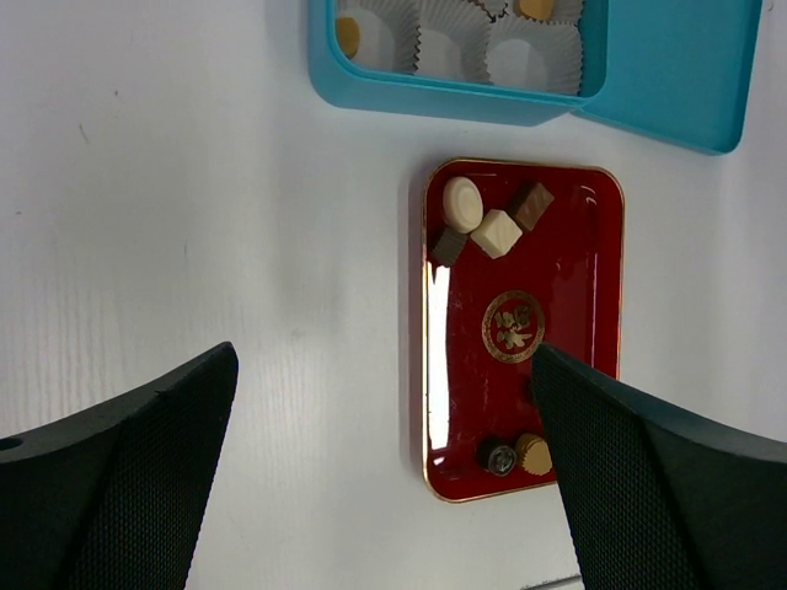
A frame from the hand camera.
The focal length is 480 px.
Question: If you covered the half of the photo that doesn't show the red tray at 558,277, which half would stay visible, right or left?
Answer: Right

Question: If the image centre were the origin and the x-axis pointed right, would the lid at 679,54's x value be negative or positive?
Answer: Positive

